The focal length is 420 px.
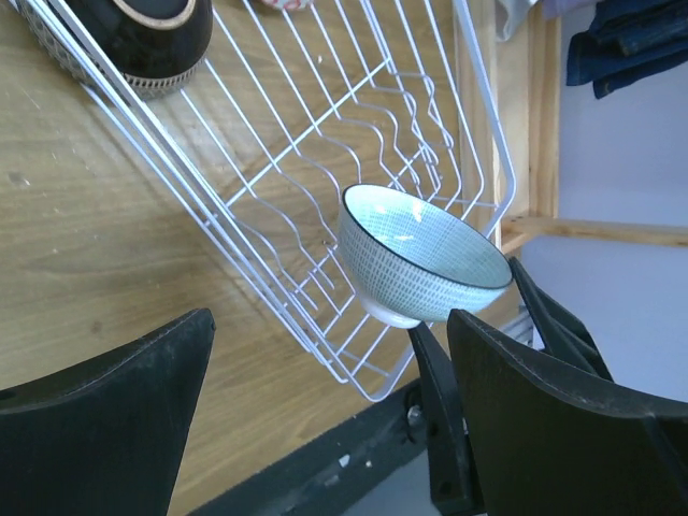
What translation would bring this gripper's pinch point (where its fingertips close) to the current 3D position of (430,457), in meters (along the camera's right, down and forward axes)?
(0.057, 0.098, 0.102)

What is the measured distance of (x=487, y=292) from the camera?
21.1cm

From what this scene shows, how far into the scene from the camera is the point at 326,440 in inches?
19.45

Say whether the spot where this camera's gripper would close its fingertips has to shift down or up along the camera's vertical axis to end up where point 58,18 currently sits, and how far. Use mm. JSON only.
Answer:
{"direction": "up", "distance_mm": 155}

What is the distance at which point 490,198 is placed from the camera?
1.952 feet

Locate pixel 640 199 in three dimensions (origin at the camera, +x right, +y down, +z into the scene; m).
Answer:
(0.471, -0.103, 0.668)

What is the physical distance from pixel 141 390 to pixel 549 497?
0.089m

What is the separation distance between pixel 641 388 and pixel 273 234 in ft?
2.363

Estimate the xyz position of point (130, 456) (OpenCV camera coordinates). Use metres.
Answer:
(-0.049, 0.044, 0.094)

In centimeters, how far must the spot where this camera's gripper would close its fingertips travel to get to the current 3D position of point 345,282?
32.9

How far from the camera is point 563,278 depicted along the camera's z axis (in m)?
0.785

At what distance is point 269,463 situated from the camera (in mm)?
438

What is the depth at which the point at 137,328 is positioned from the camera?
32.7 centimetres

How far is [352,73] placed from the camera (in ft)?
1.455

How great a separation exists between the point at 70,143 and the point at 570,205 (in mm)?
753

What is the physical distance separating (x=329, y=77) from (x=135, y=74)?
8.48 inches

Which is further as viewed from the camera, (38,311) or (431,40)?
(431,40)

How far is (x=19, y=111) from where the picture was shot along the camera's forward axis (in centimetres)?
26.0

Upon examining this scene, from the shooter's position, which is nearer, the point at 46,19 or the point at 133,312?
the point at 46,19

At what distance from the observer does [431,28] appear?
1.725ft

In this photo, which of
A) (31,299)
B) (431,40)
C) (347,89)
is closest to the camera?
(31,299)

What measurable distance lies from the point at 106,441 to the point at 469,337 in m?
0.094

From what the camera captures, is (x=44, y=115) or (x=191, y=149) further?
(x=191, y=149)

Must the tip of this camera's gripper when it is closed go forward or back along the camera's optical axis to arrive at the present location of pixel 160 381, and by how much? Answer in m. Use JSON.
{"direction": "back", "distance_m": 0.040}

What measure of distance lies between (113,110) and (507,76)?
576 millimetres

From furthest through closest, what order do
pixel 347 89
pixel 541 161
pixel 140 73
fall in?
1. pixel 541 161
2. pixel 347 89
3. pixel 140 73

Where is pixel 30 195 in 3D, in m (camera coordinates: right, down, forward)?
(-0.204, -0.044, 0.269)
